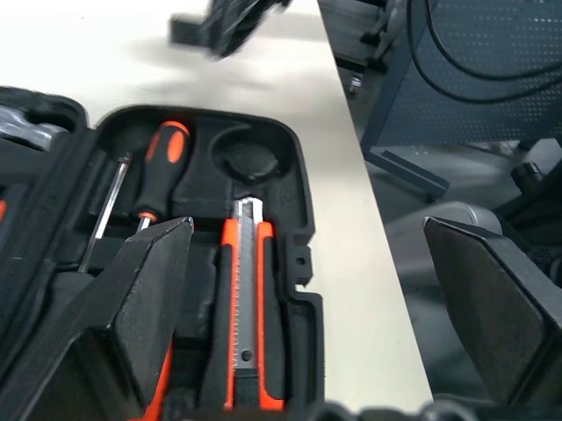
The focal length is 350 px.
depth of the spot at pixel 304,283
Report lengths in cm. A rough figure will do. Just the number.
18

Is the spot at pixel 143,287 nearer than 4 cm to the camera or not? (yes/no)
No

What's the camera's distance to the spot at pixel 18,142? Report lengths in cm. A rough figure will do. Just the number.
22

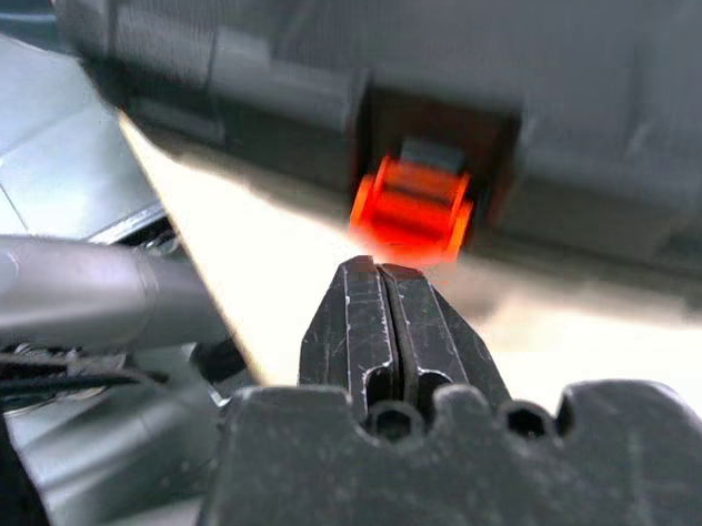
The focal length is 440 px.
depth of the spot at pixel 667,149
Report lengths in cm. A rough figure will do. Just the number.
10

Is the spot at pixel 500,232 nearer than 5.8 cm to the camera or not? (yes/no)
No

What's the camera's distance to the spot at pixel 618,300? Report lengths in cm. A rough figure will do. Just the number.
14

